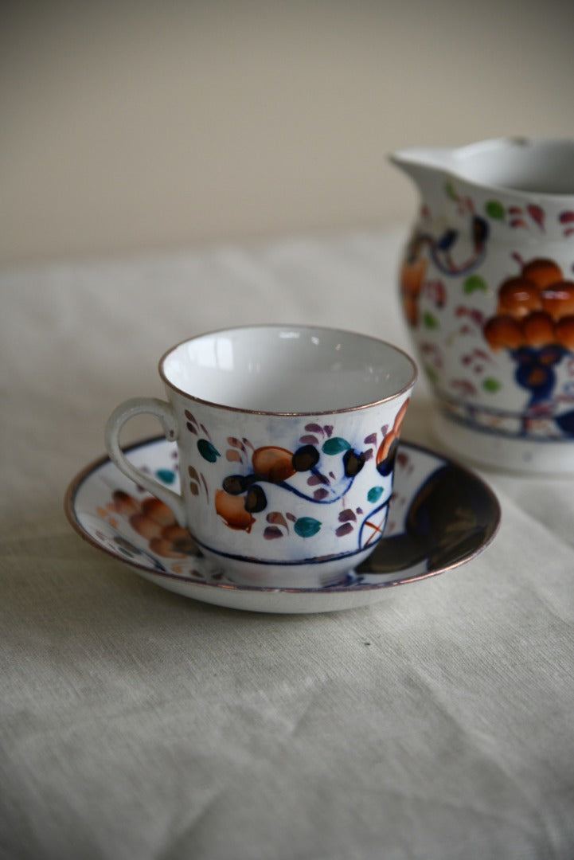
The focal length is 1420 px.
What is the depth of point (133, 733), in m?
0.399
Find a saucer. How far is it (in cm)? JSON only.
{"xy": [402, 554], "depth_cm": 48.4}
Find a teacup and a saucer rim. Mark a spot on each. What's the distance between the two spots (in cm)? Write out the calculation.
Teacup: pixel (279, 447), depth ≈ 43.6 cm
Saucer rim: pixel (283, 590), depth ≈ 42.4 cm
Difference across the image ≈ 4.3 cm
Depth difference = 43.6 - 42.4 = 1.2 cm
Total distance = √(difference across the image² + depth difference²) = √(4.3² + 1.2²) = 4.5 cm
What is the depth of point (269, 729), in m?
0.402
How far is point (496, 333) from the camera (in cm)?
54.0
